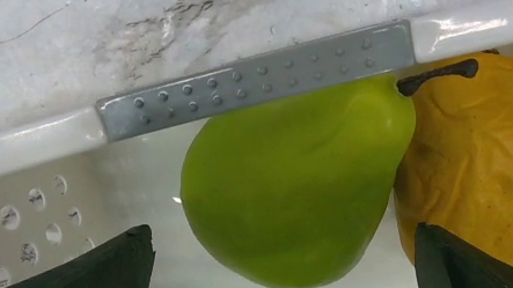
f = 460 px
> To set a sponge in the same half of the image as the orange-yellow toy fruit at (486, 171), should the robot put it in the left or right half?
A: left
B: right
B
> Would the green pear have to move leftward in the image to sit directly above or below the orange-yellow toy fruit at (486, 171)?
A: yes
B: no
B
